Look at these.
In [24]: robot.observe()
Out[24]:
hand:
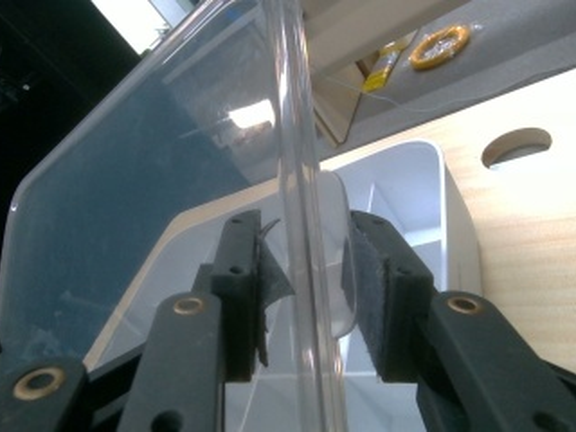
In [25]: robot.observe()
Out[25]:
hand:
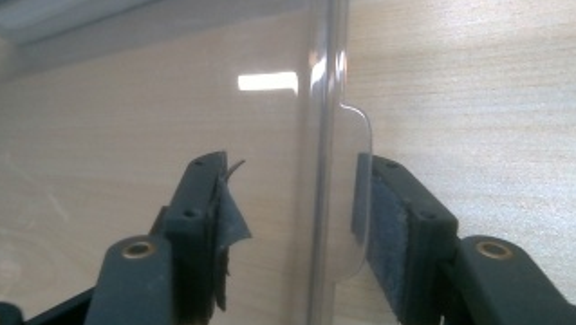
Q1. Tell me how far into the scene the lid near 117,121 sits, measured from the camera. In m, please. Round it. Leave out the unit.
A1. 0.2

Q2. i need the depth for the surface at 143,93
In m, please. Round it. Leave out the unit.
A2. 0.2

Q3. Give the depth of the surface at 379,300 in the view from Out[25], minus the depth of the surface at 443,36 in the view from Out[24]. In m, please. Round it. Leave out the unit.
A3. -2.0

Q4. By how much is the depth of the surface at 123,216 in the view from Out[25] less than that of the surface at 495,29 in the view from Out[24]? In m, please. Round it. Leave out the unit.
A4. 1.7

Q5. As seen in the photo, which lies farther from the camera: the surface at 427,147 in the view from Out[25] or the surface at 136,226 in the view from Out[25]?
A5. surface at 136,226 in the view from Out[25]

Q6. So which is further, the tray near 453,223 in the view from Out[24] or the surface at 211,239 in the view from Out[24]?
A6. tray near 453,223 in the view from Out[24]

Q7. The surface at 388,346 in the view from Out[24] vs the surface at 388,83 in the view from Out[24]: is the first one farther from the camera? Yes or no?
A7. no

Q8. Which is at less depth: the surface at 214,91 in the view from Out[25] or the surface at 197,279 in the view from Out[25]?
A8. surface at 197,279 in the view from Out[25]

